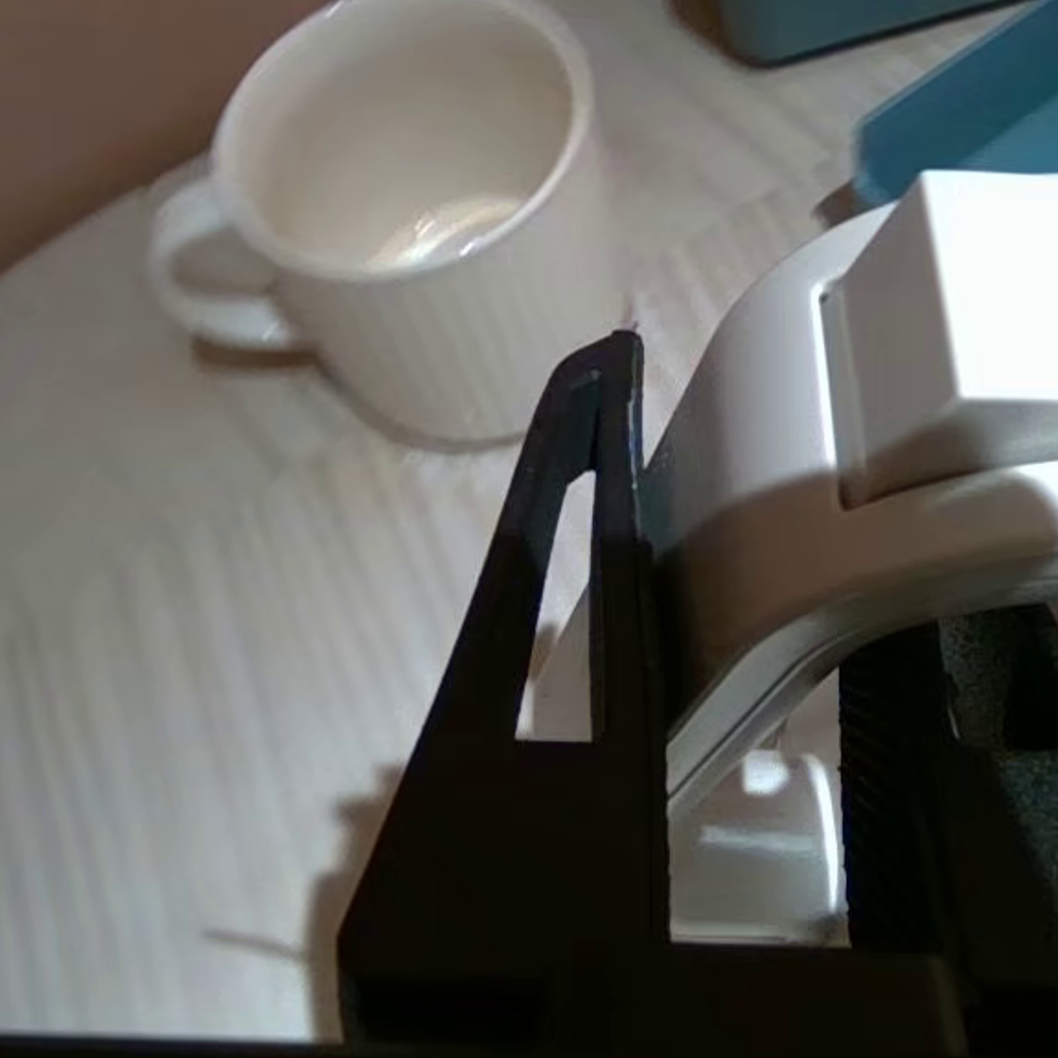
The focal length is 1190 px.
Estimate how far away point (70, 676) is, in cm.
33.6
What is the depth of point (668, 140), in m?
0.407
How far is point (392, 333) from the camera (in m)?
0.302
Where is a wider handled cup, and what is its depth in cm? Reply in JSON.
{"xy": [392, 203], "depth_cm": 35.6}
